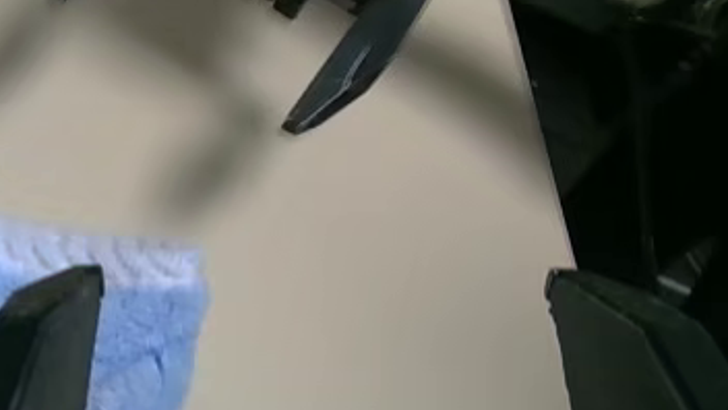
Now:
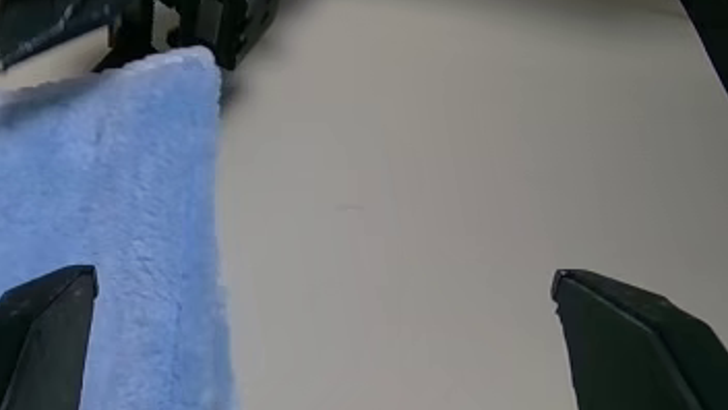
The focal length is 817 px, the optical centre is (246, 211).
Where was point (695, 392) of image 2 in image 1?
on the gripper
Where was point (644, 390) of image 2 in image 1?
on the gripper
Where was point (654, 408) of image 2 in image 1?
on the gripper
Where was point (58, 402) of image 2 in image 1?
on the gripper
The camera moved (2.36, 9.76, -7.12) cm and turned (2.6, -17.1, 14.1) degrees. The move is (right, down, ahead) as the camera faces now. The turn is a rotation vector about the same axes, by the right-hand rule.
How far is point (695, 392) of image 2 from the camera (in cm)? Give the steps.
Match in image 1: it moves with the camera, so can't triangulate
Depth ≈ 8.3 cm
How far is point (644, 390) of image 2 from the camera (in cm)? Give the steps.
Match in image 1: it moves with the camera, so can't triangulate
Depth ≈ 9.2 cm
